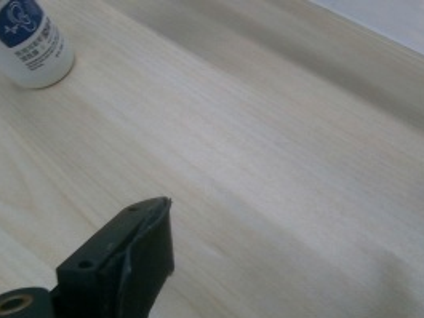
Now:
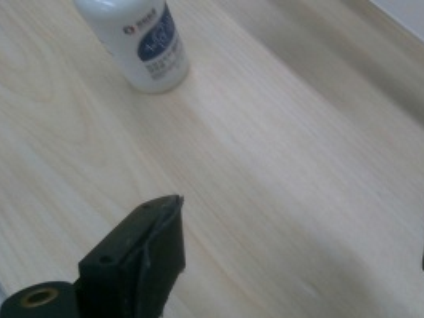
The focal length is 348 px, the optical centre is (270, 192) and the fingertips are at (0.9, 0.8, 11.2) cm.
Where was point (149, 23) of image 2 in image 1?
[0, 1]
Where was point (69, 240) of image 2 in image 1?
out of view
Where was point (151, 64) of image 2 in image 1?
[20, 51]
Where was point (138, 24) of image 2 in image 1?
out of view
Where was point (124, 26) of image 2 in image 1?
out of view
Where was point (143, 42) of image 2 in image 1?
out of view
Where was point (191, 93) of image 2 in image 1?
[78, 82]
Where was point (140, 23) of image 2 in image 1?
out of view
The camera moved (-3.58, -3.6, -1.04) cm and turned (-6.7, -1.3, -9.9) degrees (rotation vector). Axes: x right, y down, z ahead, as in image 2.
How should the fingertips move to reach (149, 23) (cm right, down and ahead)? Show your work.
Match in image 1: (0, 1)
Lens distortion: small
Without the rotation = (0, 1) rotated by (6.7, 1.3, 9.9) degrees = (33, -99)
Shift in y = -99 - 23 = -122 px
Pixels from centre = -99 - 192 = -291 px
Depth = (focal length * move down - pixels from centre * move ahead) / shift = (348 * (-3.6) - (-291) * (-1.04)) / (-122) = (-1252.8 - 302.64) / (-122) = -1555.44 / (-122) = 12.7 cm
Right of the camera = (x - centre x) * depth / focal length = (149 - 270) * 12.7 / 348 = -4.4 cm
Down from the camera = (y - centre y) * depth / focal length = (23 - 192) * 12.7 / 348 = -6.2 cm
Offset = (right, down, depth) - fingertips = (-4.4, -6.2, 12.7) - (0.9, 0.8, 11.2) = (-5.3, -7.0, 1.5) cm
Between the fingers? no
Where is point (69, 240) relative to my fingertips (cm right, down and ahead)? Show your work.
Match in image 1: out of view, so can't triangulate
Estimated depth ~ 14.5 cm
Right of the camera = (x - centre x) * depth / focal length = (69 - 270) * 14.5 / 348 = -8.4 cm
Down from the camera = (y - centre y) * depth / focal length = (240 - 192) * 14.5 / 348 = 2.0 cm
Offset = (right, down, depth) - fingertips = (-8.4, 2.0, 14.5) - (0.9, 0.8, 11.2) = (-9.3, 1.2, 3.3) cm
Between the fingers? no
